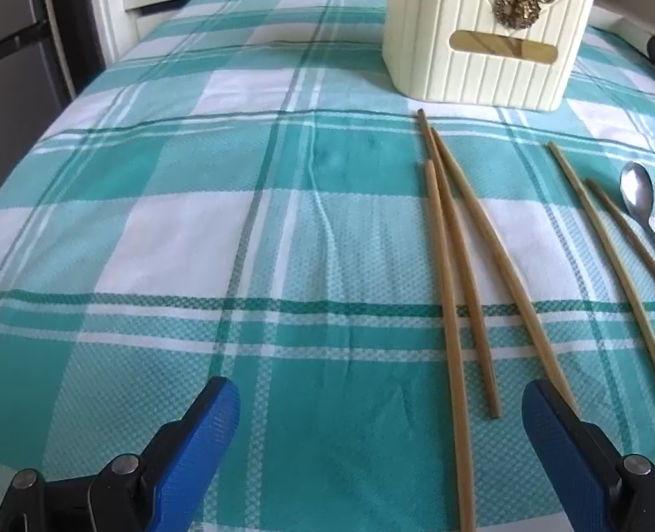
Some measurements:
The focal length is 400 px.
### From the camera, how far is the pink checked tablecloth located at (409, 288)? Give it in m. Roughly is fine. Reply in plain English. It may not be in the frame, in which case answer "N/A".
N/A

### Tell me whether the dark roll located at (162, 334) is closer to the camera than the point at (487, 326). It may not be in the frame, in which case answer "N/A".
N/A

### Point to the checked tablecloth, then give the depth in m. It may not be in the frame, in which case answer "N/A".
(125, 235), 0.21 meters

